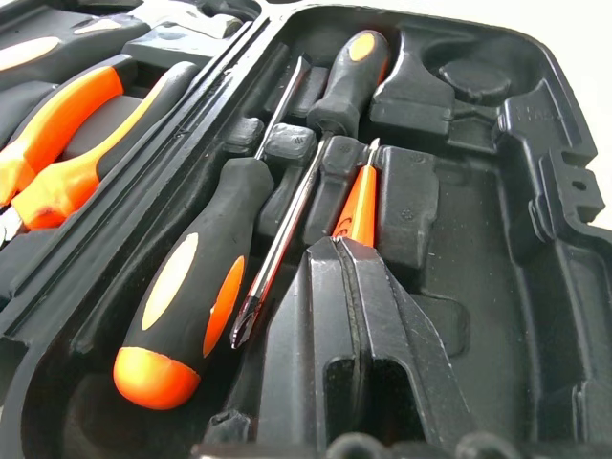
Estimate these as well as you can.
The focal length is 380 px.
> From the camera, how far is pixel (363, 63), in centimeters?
~18.3 cm
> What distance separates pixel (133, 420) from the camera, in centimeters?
~10.0 cm
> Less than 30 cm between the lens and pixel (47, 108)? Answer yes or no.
Yes
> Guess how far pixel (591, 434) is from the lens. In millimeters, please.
~84 mm
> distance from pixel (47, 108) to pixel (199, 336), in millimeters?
~121 mm
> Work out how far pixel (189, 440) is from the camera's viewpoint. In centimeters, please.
~10.0 cm
